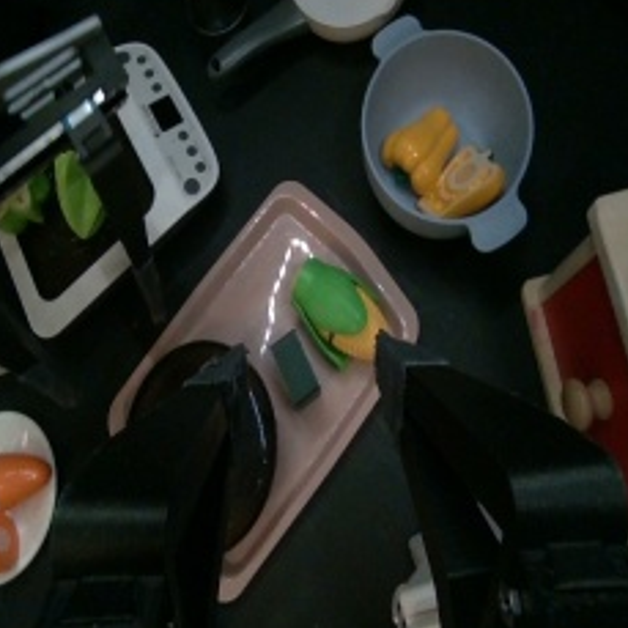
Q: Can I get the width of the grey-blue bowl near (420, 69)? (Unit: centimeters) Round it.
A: ~12 centimeters
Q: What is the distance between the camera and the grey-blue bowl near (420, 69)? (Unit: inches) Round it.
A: ~13 inches
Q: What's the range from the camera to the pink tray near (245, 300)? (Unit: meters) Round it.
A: ~0.36 meters
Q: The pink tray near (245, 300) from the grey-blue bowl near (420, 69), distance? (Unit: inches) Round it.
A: ~8 inches
